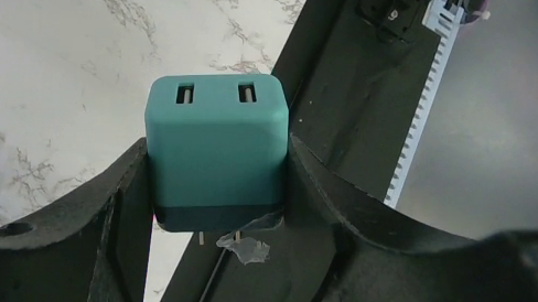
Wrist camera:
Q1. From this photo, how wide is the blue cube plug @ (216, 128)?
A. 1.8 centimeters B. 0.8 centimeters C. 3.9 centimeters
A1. C

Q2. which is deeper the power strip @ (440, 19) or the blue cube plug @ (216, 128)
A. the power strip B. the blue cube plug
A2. A

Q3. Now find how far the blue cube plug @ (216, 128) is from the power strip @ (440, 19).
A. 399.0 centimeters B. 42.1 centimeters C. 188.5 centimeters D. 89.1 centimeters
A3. B

